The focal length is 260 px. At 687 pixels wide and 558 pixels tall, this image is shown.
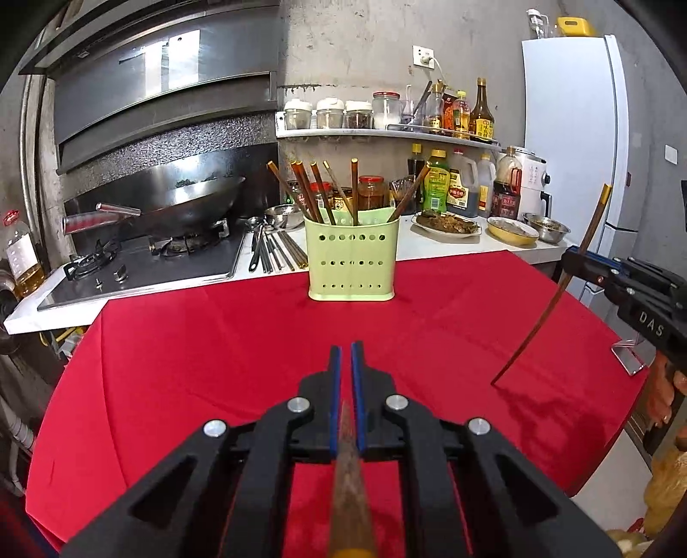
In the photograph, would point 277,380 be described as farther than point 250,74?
No

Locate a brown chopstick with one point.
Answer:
[348, 471]

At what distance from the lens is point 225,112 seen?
0.614 meters

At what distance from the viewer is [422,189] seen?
89.5 centimetres

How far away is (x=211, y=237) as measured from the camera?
2.100 feet

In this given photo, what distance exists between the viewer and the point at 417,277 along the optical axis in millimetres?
491

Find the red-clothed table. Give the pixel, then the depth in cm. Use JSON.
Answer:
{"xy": [171, 364], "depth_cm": 29.5}

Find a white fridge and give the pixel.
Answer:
(570,128)

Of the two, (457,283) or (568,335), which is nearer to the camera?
(568,335)

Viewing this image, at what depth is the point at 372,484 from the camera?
0.184 metres

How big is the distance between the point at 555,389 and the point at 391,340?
0.803 feet

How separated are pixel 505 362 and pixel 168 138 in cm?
104.4

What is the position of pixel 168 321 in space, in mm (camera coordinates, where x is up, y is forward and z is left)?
(-54, 374, 294)

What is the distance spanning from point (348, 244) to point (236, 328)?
20.6 centimetres

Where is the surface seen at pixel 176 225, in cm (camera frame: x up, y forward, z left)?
(14.3, 50.3, 37.8)

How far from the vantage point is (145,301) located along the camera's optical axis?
41.7cm

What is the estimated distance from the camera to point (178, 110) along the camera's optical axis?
56.5 centimetres

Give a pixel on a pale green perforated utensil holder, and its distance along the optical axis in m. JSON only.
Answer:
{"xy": [351, 261], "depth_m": 0.400}

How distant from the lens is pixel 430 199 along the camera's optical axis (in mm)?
900

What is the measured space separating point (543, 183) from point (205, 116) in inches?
48.81

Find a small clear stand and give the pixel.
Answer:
(627, 356)

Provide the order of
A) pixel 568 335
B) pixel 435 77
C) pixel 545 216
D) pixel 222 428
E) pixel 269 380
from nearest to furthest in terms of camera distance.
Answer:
pixel 222 428 < pixel 269 380 < pixel 568 335 < pixel 435 77 < pixel 545 216
